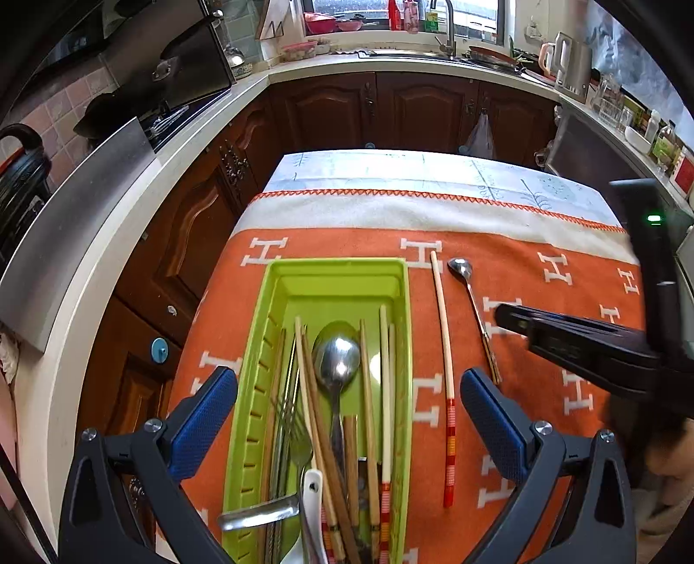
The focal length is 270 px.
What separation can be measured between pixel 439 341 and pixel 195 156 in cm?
46.1

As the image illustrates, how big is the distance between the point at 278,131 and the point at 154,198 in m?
0.695

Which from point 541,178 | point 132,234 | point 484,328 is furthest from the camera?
point 541,178

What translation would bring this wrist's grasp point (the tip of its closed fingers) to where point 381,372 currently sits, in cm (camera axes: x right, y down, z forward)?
(2.9, 2.8, 7.6)

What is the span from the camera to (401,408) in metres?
0.180

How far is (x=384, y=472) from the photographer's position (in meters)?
0.156

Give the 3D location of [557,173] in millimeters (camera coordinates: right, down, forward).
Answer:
(840, -478, 725)

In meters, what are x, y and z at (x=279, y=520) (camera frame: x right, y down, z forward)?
(-0.046, 0.157, 0.131)

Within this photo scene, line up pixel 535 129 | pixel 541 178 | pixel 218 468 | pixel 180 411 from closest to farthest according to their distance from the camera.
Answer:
pixel 180 411 → pixel 218 468 → pixel 541 178 → pixel 535 129

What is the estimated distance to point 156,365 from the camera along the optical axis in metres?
0.305

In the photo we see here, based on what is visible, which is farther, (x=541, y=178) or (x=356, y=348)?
(x=541, y=178)

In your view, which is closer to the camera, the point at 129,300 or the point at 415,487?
the point at 415,487

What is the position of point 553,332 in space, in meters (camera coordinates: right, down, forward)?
(0.105, 0.019, 0.104)

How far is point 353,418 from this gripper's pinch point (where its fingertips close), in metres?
0.076

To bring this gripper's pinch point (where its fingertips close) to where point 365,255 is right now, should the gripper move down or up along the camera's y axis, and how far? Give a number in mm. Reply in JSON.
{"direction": "up", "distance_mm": 76}

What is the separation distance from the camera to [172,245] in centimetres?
35.9

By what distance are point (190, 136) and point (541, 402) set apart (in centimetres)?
61.0

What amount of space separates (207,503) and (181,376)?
132 millimetres

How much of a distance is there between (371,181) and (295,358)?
0.272m

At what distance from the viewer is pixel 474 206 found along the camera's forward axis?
12.27 inches

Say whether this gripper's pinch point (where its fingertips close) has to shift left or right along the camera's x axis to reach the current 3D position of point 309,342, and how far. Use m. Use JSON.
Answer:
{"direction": "left", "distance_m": 0.031}

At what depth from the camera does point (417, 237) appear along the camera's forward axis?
28.9 centimetres

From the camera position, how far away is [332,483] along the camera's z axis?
15.2 cm

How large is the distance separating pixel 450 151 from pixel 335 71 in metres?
0.521

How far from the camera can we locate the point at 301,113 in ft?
2.525

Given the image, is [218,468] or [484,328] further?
[484,328]

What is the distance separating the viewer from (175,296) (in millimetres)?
365
